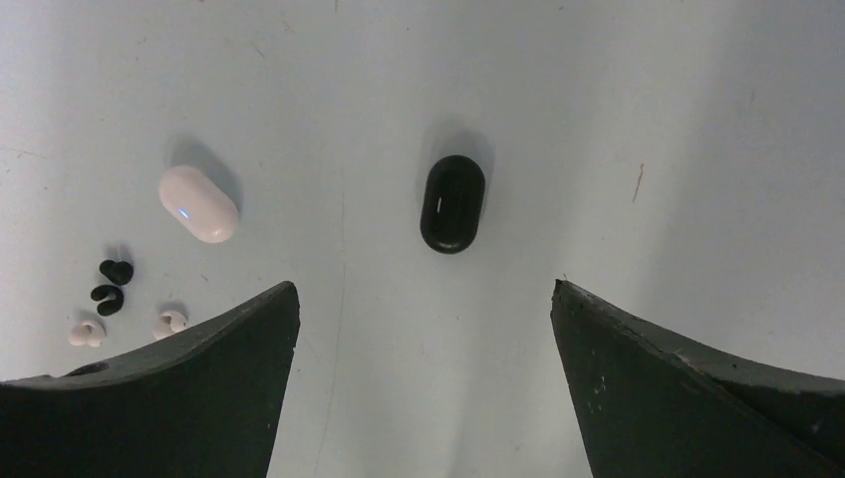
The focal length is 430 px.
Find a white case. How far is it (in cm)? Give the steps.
Position in the image: (198, 204)
Edges: (164, 172), (232, 235)
Size in pixels = sqrt((232 - 164)^2 + (235 - 172)^2) = 93 px
Real size ≈ 6.9 cm
Distance = focal length * real size / size in pixels = 430 * 6.9 / 93 = 31.9 cm
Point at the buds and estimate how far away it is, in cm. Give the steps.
Position in the image: (116, 271)
Edges: (99, 270), (133, 274)
Size in pixels = sqrt((133 - 99)^2 + (274 - 270)^2) = 34 px
Real size ≈ 2.9 cm
Distance = focal length * real size / size in pixels = 430 * 2.9 / 34 = 36.7 cm
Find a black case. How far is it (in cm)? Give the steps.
Position in the image: (451, 204)
Edges: (444, 253), (461, 155)
Size in pixels = sqrt((461 - 444)^2 + (253 - 155)^2) = 99 px
Real size ≈ 6.6 cm
Distance = focal length * real size / size in pixels = 430 * 6.6 / 99 = 28.7 cm
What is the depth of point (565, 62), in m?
0.279
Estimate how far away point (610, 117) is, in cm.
28.0
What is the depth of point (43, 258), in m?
0.375
